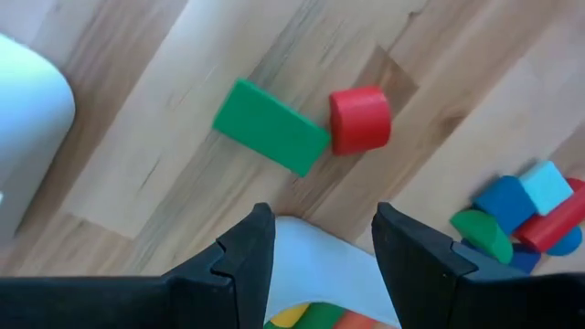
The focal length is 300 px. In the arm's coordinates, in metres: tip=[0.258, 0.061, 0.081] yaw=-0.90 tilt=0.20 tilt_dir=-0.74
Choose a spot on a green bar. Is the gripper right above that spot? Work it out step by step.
Green bar: at (271, 126)
Where the gripper would land: (291, 166)
Error right in the picture ≈ -0.010 m
Error up in the picture ≈ 0.024 m
Picture right, in the arm's axes = (cos(yaw), sin(yaw)) = (cos(-0.90), sin(-0.90)) = (0.622, -0.783)
Picture up, in the arm's axes = (-sin(yaw), cos(yaw)) = (0.783, 0.622)
Move = error right × picture right + error up × picture up = -0.010 × (0.622, -0.783) + 0.024 × (0.783, 0.622) = (0.013, 0.023) m
Target = tip + move = (0.258, 0.061) + (0.013, 0.023) = (0.271, 0.084) m
Length of the move = √(0.013² + 0.023²) = 0.026 m
Lined up (within 0.02 m)? 0.026 ≥ 0.02, so no
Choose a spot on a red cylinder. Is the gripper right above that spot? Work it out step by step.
Red cylinder: at (359, 119)
Where the gripper would land: (291, 166)
Error right in the picture ≈ 0.037 m
Error up in the picture ≈ 0.027 m
Picture right, in the arm's axes = (cos(yaw), sin(yaw)) = (cos(-0.90), sin(-0.90)) = (0.622, -0.783)
Picture up, in the arm's axes = (-sin(yaw), cos(yaw)) = (0.783, 0.622)
Move = error right × picture right + error up × picture up = 0.037 × (0.622, -0.783) + 0.027 × (0.783, 0.622) = (0.044, -0.012) m
Target = tip + move = (0.258, 0.061) + (0.044, -0.012) = (0.302, 0.049) m
Length of the move = √(0.044² + (-0.012)²) = 0.046 m
Lined up (within 0.02 m)? 0.046 ≥ 0.02, so no
